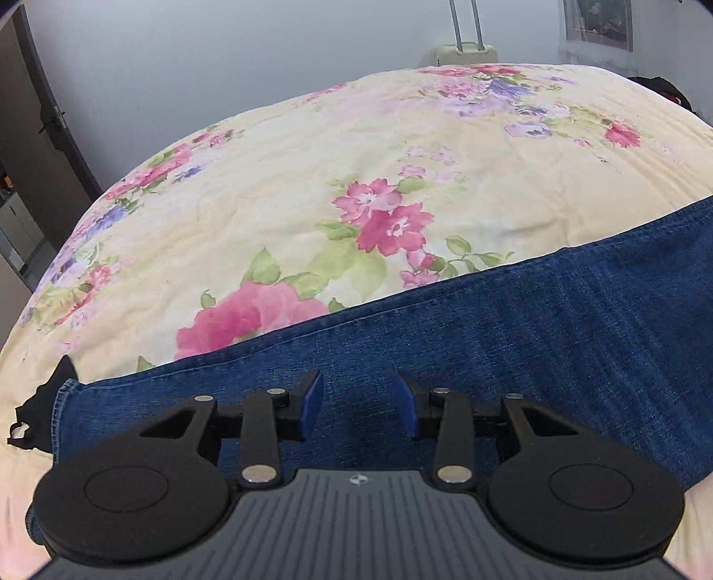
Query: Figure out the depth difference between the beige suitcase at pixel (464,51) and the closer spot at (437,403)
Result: about 1.296 m
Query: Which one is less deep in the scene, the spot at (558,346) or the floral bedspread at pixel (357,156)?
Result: the spot at (558,346)
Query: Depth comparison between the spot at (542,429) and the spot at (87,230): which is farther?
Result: the spot at (87,230)
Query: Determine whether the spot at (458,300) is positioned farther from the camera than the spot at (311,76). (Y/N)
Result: N
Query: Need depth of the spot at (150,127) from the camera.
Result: about 1.572 m
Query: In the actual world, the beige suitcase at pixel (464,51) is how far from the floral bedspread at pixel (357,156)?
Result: about 1.647 m
